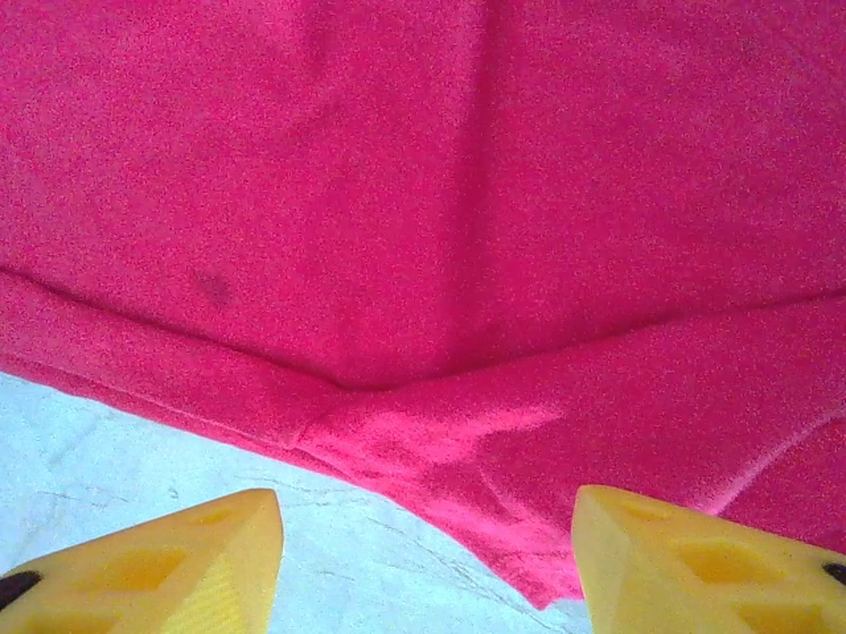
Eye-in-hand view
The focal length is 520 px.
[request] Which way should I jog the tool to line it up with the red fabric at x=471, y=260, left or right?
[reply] right
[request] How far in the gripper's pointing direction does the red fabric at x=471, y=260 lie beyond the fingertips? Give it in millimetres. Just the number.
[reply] 83
